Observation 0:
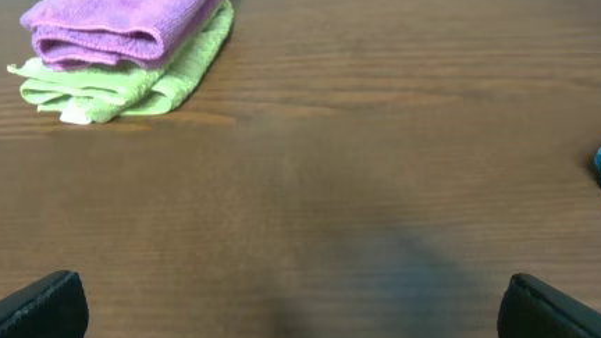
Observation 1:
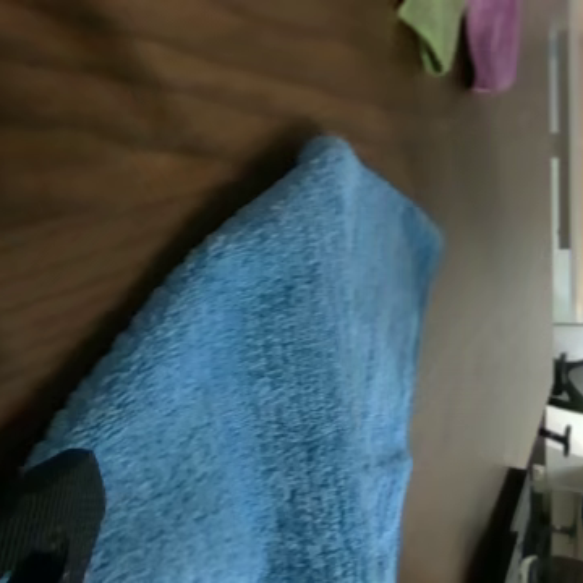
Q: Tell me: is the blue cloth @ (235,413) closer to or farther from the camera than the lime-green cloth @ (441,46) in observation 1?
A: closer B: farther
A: A
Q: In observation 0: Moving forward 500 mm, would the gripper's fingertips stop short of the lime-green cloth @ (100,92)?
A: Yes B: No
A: B
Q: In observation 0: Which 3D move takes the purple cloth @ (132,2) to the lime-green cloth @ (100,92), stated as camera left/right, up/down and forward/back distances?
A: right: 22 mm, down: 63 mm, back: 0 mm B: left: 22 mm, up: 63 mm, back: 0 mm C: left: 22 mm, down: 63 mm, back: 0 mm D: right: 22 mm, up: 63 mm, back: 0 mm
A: C
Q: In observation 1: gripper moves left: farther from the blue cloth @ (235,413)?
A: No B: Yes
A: A
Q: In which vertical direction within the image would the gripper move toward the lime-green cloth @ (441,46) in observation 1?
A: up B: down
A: A
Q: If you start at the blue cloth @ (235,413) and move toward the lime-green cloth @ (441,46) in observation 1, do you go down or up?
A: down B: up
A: B
